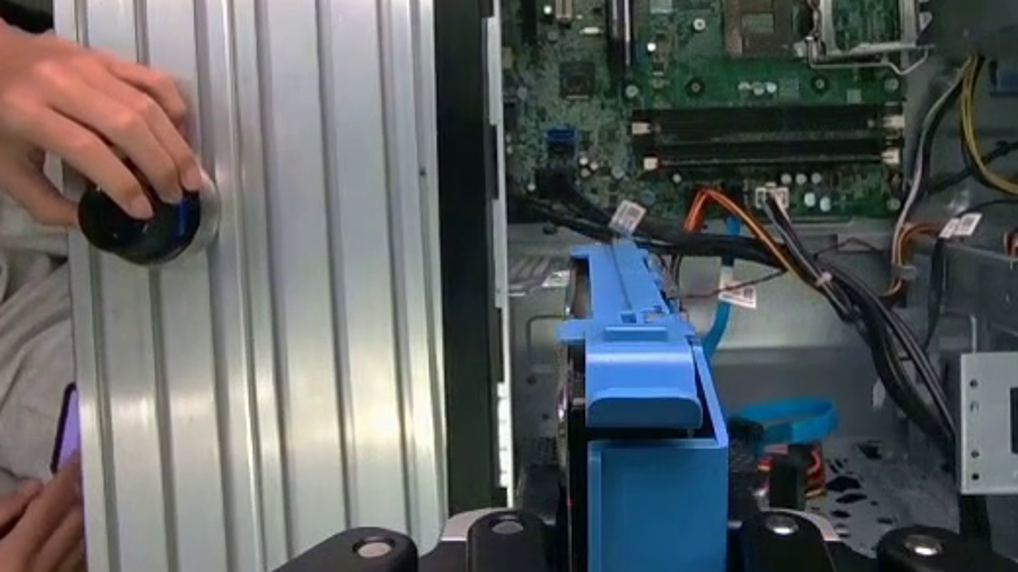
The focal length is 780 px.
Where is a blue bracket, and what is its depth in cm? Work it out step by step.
Pixel: (656, 484)
Endpoints: (590, 437), (723, 424)
Size in pixels = √((723 − 590)² + (437 − 424)²) = 134 px
Physical size ≈ 2.1 cm
Distance from the camera = focal length × physical size ÷ size in pixels = 780 × 2.1 ÷ 134 = 12.2 cm
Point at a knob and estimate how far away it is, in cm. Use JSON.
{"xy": [179, 230], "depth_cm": 46.7}
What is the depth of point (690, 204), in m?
0.460
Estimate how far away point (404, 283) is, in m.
0.499
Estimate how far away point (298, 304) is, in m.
0.499
